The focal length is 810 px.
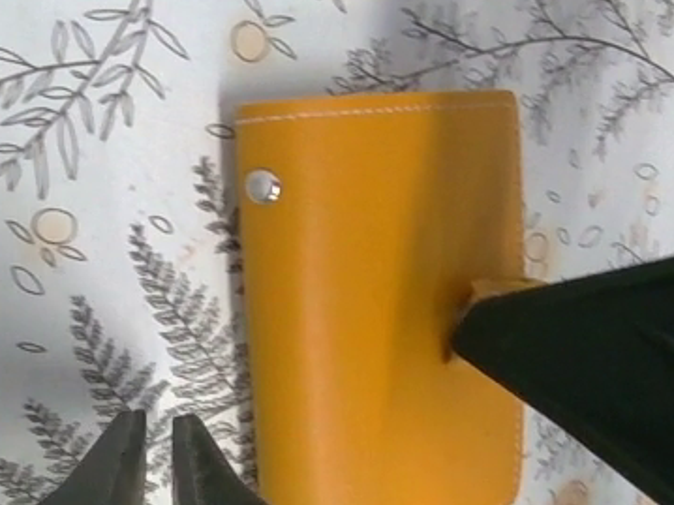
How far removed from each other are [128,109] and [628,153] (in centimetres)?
16.4

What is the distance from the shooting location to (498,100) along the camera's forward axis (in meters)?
0.19

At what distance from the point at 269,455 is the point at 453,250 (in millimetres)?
61

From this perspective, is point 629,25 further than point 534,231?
Yes

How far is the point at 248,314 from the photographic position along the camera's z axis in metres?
0.16

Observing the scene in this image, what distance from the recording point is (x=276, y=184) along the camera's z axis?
15.6 centimetres

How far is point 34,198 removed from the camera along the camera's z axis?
0.447 feet

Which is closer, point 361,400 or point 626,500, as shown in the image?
point 361,400

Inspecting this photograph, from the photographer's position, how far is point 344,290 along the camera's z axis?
6.41 inches

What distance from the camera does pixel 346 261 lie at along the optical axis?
6.40 inches

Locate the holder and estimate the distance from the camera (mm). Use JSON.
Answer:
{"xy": [374, 320], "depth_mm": 169}

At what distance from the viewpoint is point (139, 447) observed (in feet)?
0.45

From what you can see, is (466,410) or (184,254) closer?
(184,254)

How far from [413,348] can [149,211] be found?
0.212ft

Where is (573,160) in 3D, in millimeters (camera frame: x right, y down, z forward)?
(63, -24, 242)

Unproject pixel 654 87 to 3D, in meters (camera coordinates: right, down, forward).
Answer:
(0.091, -0.048, 0.266)

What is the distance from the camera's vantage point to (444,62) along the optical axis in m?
0.20

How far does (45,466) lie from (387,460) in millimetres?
73
